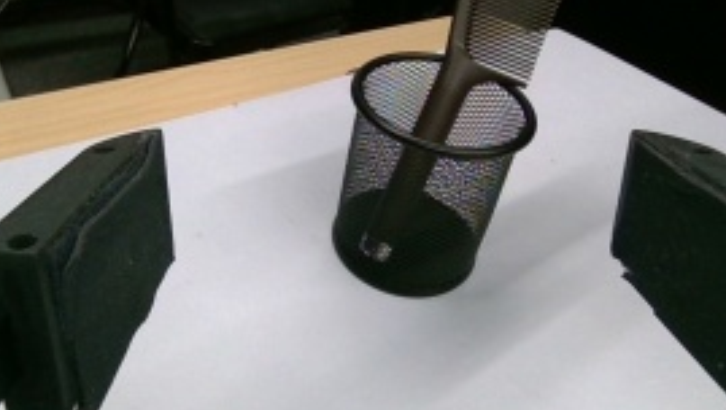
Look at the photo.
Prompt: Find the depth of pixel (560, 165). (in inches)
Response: Roughly 17.0 inches.

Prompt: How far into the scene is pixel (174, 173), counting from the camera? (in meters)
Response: Estimated at 0.359 meters.

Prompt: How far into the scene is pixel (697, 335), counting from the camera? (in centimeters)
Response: It's 8.8 centimeters away.

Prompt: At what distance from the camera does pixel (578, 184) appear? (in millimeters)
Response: That's 417 millimeters.

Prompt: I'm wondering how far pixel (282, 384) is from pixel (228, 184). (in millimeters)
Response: ~140 millimeters

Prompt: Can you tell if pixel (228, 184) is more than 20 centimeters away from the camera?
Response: yes

